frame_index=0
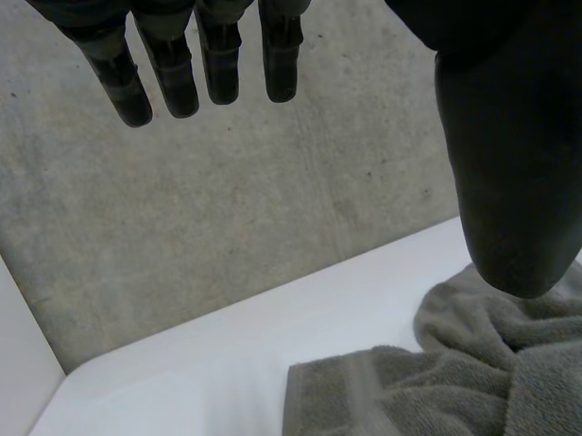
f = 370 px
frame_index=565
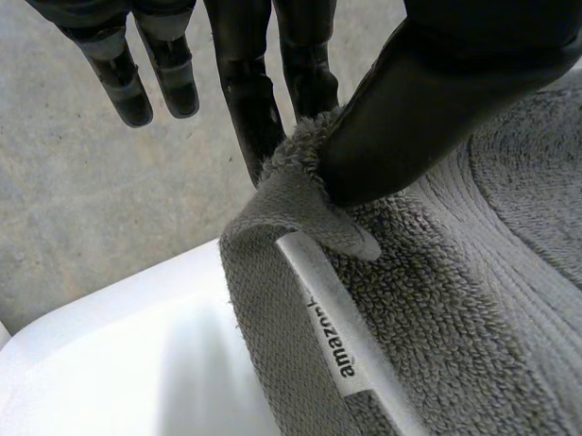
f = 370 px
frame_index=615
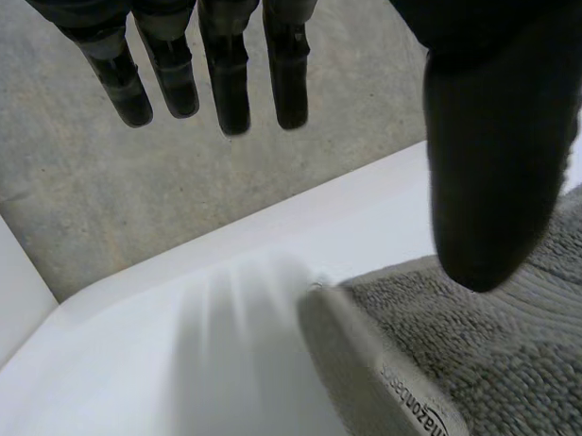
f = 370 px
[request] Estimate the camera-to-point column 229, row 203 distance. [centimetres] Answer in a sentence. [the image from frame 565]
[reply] Relative to the camera, point column 229, row 203 sits at a depth of 54.8 cm.
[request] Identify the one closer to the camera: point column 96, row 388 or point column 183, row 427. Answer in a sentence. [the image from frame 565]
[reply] Of point column 96, row 388 and point column 183, row 427, the camera is closer to point column 183, row 427.
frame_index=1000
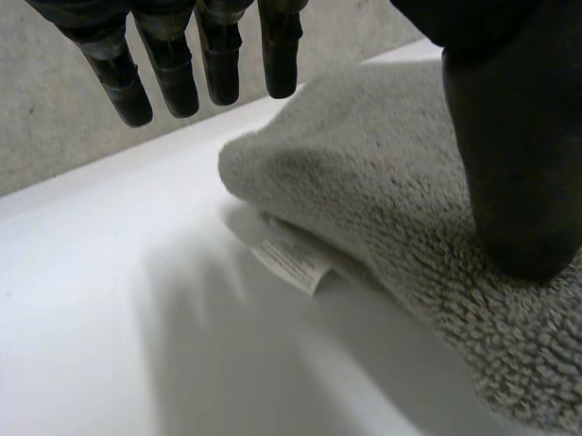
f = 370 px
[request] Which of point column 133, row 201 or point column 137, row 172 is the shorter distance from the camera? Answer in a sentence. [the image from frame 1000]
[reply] Comparing point column 133, row 201 and point column 137, row 172, the smaller distance from the camera belongs to point column 133, row 201.
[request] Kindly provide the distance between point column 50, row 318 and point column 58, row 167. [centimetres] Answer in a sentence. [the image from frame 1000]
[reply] The straight-line distance between point column 50, row 318 and point column 58, row 167 is 41.3 cm.
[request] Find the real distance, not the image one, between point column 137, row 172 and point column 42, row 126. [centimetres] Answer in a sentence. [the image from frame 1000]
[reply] The direct distance between point column 137, row 172 and point column 42, row 126 works out to 20.2 cm.
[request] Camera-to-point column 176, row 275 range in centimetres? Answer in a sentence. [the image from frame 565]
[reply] From the lens, point column 176, row 275 is about 46.2 cm away.
